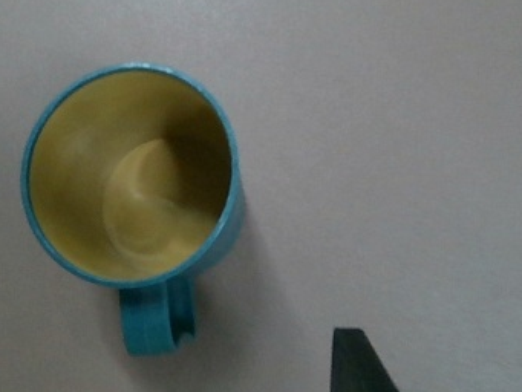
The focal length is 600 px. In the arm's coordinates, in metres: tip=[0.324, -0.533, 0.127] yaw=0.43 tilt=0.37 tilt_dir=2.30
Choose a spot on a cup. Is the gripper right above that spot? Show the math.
Cup: pixel (132, 186)
Spot straight below the gripper: (208, 332)
Offset right in the image ≈ -0.039 m
Offset up in the image ≈ 0.074 m
Image right, in the arm's axes = (cos(yaw), sin(yaw)) = (cos(0.43), sin(0.43)) = (0.909, 0.417)
Image up, in the arm's axes = (-sin(yaw), cos(yaw)) = (-0.417, 0.909)
Move = offset right × image right + offset up × image up = -0.039 × (0.909, 0.417) + 0.074 × (-0.417, 0.909) = (-0.066, 0.051) m
Goal = tip + move = (0.324, -0.533) + (-0.066, 0.051) = (0.258, -0.482) m
Length of the move = √((-0.066)² + 0.051²) = 0.083 m
Lined up (within 0.02 m)? 0.083 ≥ 0.02, so no
